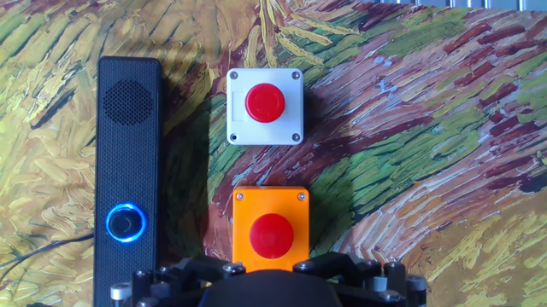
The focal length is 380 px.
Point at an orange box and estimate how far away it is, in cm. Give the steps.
Pixel: (270, 207)
Edges: (232, 229), (308, 229)
Apparent size = 308 − 232 = 76 px
Physical size ≈ 7.2 cm
Distance from the camera = focal length × physical size / apparent size = 380 × 7.2 / 76 = 36.0 cm
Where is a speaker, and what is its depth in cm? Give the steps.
Pixel: (128, 175)
Edges: (96, 181), (159, 183)
Apparent size = √((159 − 96)² + (183 − 181)²) = 63 px
Physical size ≈ 5.9 cm
Distance from the camera = focal length × physical size / apparent size = 380 × 5.9 / 63 = 35.6 cm
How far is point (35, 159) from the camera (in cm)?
42.1
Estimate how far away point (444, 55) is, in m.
0.43
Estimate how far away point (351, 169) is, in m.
0.43
